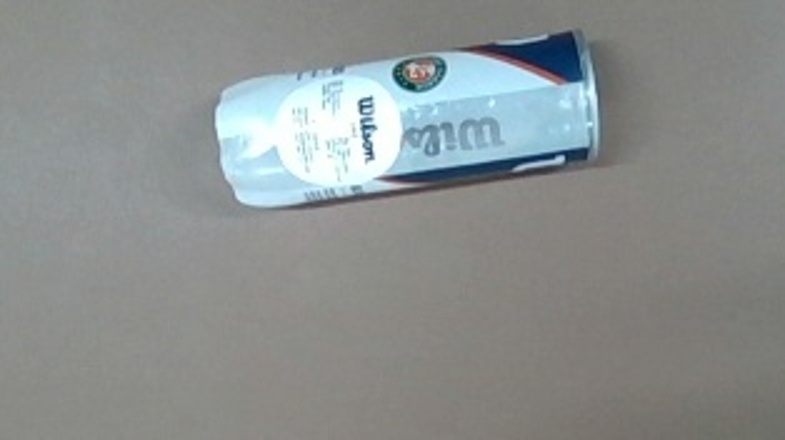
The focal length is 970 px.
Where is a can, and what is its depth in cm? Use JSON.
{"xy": [406, 121], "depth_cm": 52.8}
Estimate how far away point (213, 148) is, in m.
0.606
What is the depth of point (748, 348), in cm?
60.7
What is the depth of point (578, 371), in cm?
61.2
